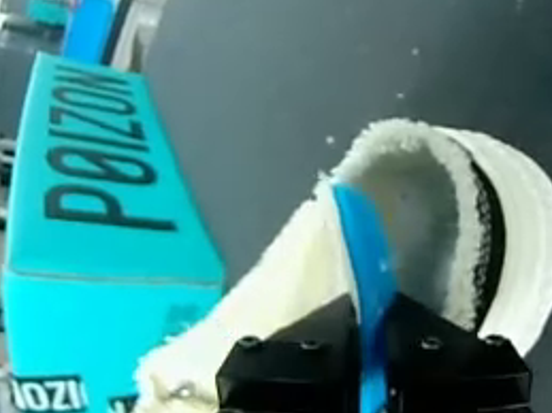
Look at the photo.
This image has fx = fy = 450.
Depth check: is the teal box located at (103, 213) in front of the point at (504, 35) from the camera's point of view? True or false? false
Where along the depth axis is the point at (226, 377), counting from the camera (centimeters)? around 8.3 centimeters
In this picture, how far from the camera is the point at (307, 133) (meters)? around 0.251 meters
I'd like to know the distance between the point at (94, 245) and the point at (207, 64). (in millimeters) around 196 millimeters
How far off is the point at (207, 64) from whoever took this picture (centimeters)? around 39.2 centimeters
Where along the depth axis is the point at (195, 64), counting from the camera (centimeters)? around 42.1 centimeters
